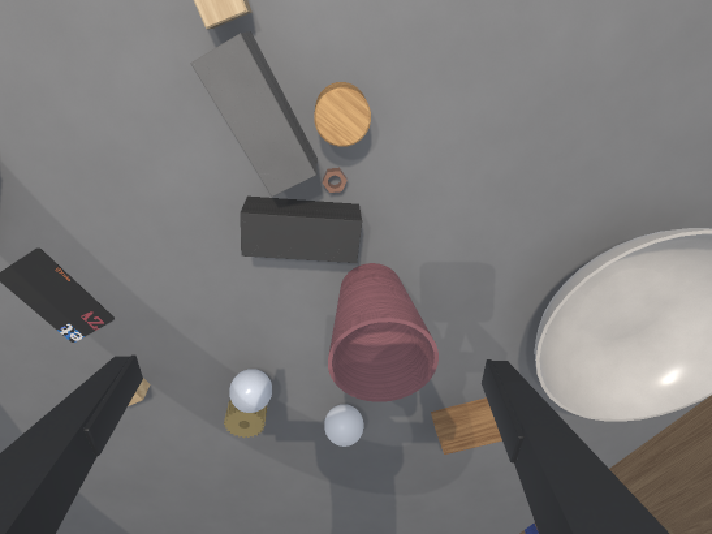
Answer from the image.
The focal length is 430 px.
The z-distance from the camera to the block seen at [257, 112] is 26 cm.
Along the camera's viewing axis, the cup seen at [382, 347] is 35 cm out.
The camera sees the nut seen at [339, 185] at a depth of 32 cm.
As for the cylinder seen at [341, 115] and the ball seen at [250, 391], the farther away is the ball.
In camera coordinates, the spot at pixel [695, 188] has a depth of 35 cm.
